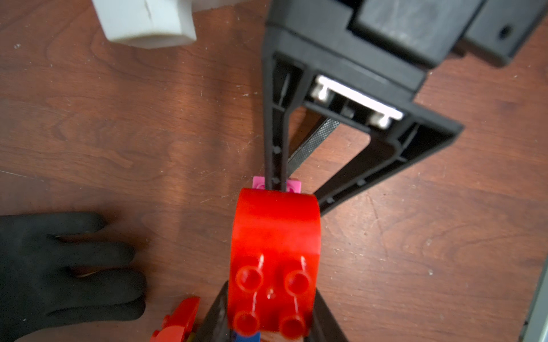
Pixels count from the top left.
**How far is pixel (353, 205) from me, looking through this camera?
1: 0.323 meters
2: 0.083 meters
3: 0.636 meters
4: 0.163 meters**
4: 0.163 meters

**How far is the red curved lego brick located at (274, 260) from me, looking through this camera?
1: 0.207 meters
2: 0.364 meters
3: 0.067 meters
4: 0.118 meters**
3: 0.067 meters

**How far is pixel (357, 209) from me, looking through this camera?
1: 0.344 meters
2: 0.037 meters
3: 0.078 meters
4: 0.164 meters**
4: 0.164 meters

**How far is the black glove located at (59, 266) from me, looking through this camera?
1: 0.259 meters
2: 0.426 meters
3: 0.158 meters
4: 0.096 meters**
3: 0.158 meters

**How far is pixel (76, 218) from me, looking through this camera?
1: 0.091 meters
2: 0.273 meters
3: 0.475 meters
4: 0.158 meters**
4: 0.158 meters

**How far is pixel (128, 299) from me, looking through this camera?
1: 0.158 meters
2: 0.080 meters**
1: 0.158 meters

**Depth to pixel (239, 33), please.
1: 0.156 meters
2: 0.518 meters
3: 0.347 meters
4: 0.233 meters**
1: 0.156 meters

**What is the depth value of pixel (485, 178)?
1: 0.286 meters
2: 0.157 meters**
2: 0.157 meters

